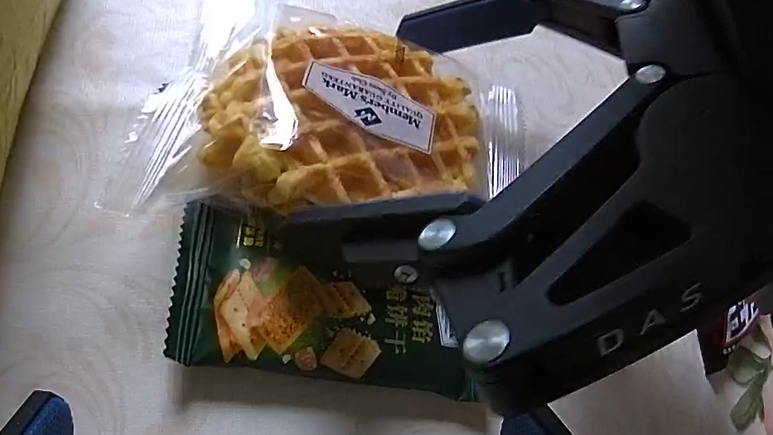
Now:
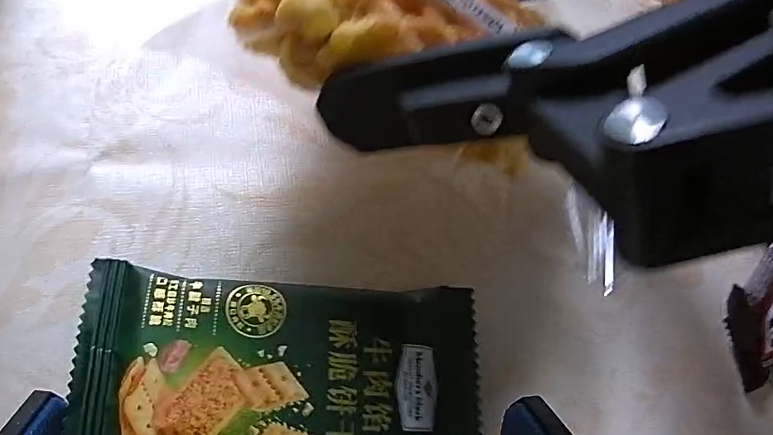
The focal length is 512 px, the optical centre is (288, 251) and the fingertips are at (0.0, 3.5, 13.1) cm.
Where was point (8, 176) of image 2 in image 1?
[111, 108]
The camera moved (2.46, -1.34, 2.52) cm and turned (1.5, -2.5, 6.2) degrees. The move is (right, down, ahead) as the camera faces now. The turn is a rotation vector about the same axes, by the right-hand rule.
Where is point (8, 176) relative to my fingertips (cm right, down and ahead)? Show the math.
Match in image 1: (111, 108)
Lens distortion: too large to triangulate
Estimated depth ≈ 12.4 cm
Right of the camera ≈ -7.7 cm
Down from the camera ≈ -2.1 cm
Offset = (right, down, depth) − fingertips = (-7.7, -2.1, 12.4) − (0.0, 3.5, 13.1) = (-7.7, -5.6, -0.7) cm
Is that point where the fingertips would close? no
